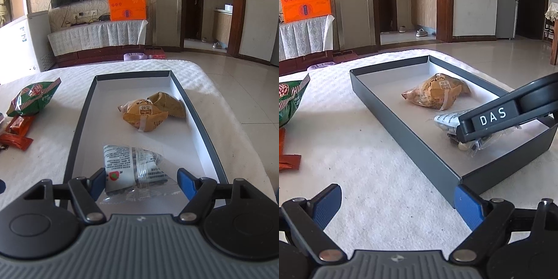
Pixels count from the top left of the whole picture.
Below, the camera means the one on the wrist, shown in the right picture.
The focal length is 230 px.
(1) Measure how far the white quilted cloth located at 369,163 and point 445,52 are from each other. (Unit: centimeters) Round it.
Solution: Around 233 cm.
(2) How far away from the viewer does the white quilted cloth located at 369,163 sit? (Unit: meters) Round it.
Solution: Around 0.25 m.
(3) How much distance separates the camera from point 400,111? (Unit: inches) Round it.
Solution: Around 14 in.
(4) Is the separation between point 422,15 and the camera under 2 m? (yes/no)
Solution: No.
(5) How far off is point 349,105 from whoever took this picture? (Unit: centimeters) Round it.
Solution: Around 37 cm.
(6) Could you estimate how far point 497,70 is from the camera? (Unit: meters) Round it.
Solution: Around 1.94 m.
